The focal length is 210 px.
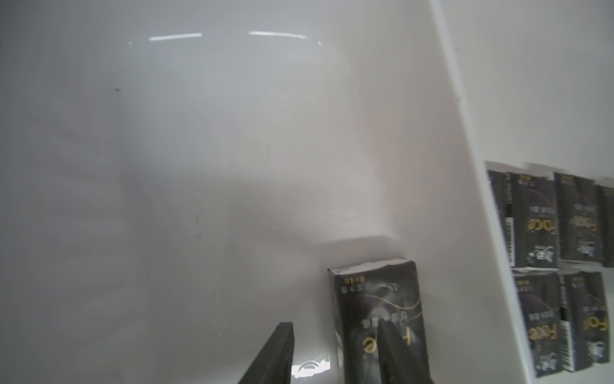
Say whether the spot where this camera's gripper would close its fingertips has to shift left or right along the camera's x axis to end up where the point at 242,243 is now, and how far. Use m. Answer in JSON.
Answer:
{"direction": "left", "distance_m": 0.042}

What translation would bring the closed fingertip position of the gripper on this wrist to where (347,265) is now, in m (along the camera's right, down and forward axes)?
(0.018, -0.012, 0.038)

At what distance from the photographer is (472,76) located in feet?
0.602

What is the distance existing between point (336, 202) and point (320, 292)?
0.051m

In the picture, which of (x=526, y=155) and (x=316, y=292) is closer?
(x=316, y=292)

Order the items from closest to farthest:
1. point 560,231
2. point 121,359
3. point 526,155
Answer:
1. point 121,359
2. point 560,231
3. point 526,155

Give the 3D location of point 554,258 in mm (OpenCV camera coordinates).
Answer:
(170, 40, 153)

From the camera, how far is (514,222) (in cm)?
14.9

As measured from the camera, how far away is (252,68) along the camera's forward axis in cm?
12.8

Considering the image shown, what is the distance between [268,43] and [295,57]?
0.018 metres

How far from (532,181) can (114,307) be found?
0.873 feet

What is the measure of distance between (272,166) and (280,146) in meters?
0.012

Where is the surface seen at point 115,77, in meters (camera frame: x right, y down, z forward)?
(-0.102, -0.057, 0.108)

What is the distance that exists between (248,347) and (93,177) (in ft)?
0.364

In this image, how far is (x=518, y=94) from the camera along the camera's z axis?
196 millimetres

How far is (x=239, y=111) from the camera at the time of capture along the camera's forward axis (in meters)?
0.125

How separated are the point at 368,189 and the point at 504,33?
20.6 centimetres

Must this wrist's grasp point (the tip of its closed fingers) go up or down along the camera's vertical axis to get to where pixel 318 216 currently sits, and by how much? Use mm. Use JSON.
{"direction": "up", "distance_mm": 41}

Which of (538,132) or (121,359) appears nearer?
(121,359)

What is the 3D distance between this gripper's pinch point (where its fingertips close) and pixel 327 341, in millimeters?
42

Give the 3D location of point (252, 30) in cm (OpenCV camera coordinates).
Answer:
(-3.9, -9.6, 13.0)

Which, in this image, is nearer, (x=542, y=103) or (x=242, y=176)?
(x=242, y=176)

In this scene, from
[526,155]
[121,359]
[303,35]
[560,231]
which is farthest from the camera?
[526,155]

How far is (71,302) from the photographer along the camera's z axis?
0.322ft

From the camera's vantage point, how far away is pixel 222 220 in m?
0.118

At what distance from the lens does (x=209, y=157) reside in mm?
119

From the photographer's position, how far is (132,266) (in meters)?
0.105
